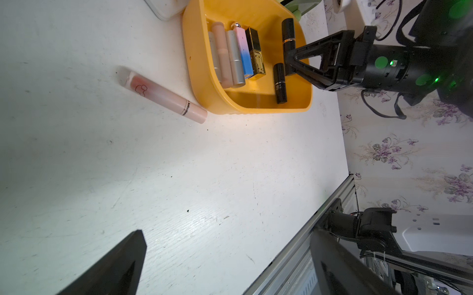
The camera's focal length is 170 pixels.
the pink tube at (138, 84) left-right relation to gripper: left
forward distance from the gripper tips along the gripper's pointing direction to the pink tube at (138, 84): 11.3 cm
